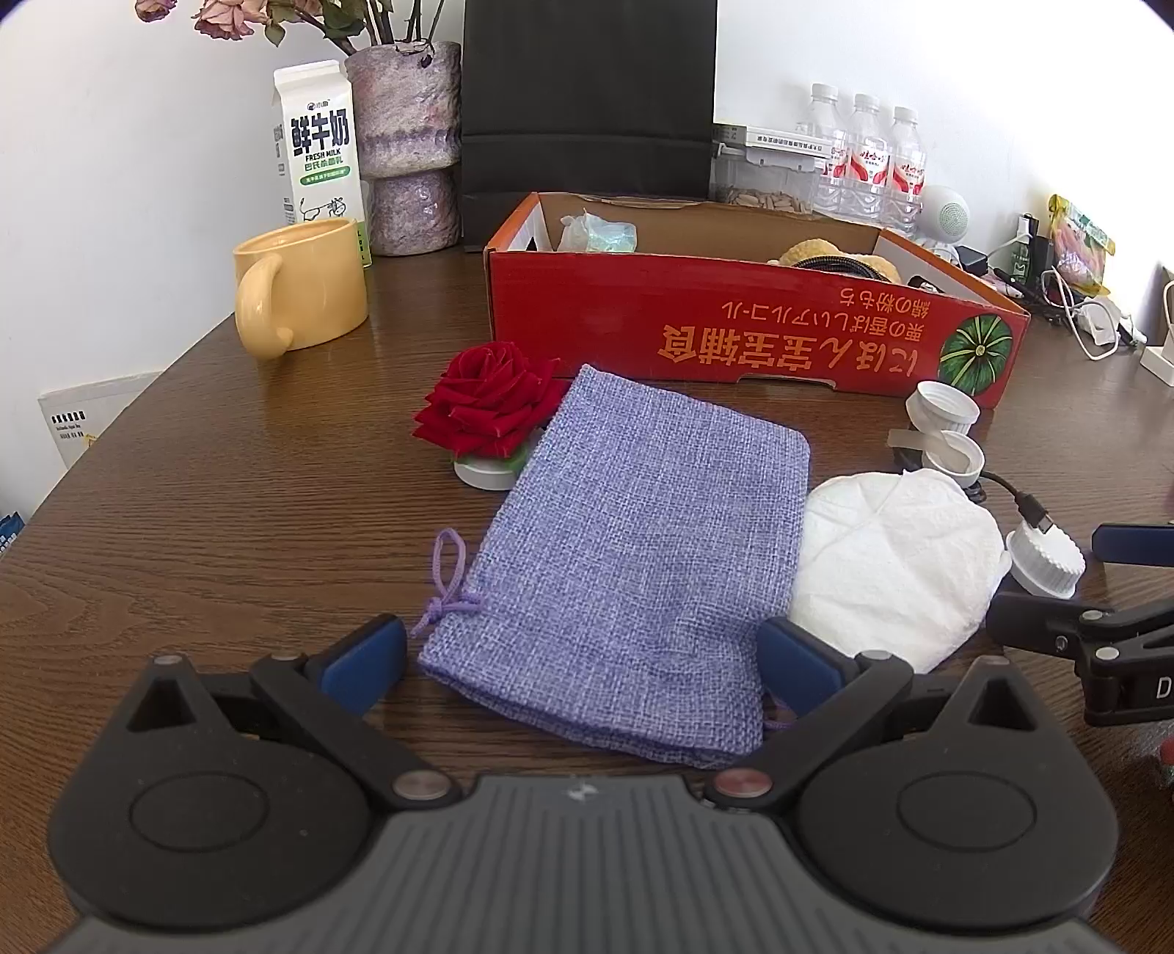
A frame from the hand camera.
1. gripper aperture needed for the lilac woven drawstring pouch? Round it.
Around 9 cm
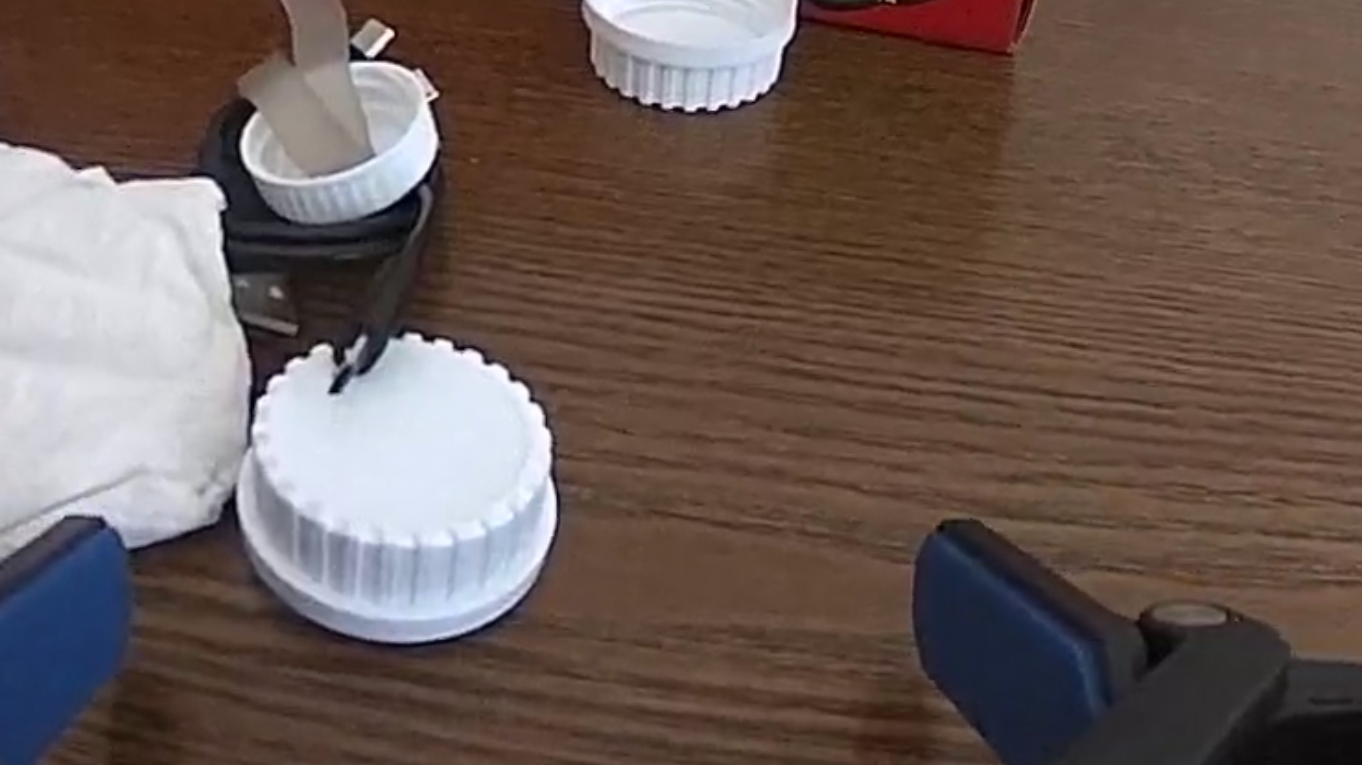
2. gripper aperture needed for the white cap @ (399, 507)? Round it.
Around 4 cm
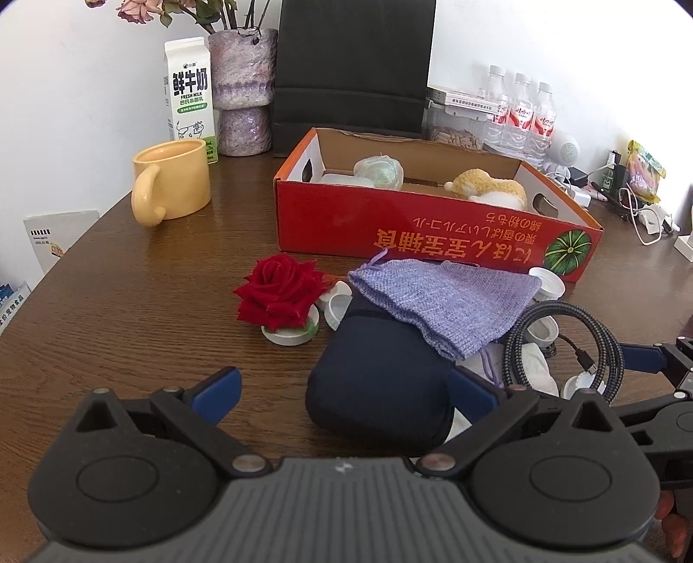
3. gripper aperture needed for the red fabric rose? Round it.
Around 5 cm
